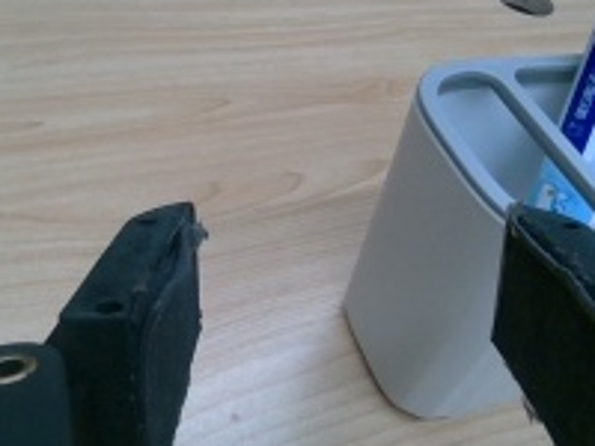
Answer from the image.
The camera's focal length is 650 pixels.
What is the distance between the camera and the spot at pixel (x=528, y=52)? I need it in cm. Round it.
approx. 45 cm
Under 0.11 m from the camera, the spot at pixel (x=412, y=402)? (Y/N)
N
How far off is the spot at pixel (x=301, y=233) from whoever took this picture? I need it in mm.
approx. 301 mm
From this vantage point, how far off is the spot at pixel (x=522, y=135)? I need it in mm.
approx. 213 mm
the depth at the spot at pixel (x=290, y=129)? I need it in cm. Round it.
approx. 35 cm
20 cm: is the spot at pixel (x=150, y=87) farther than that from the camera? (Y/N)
Y
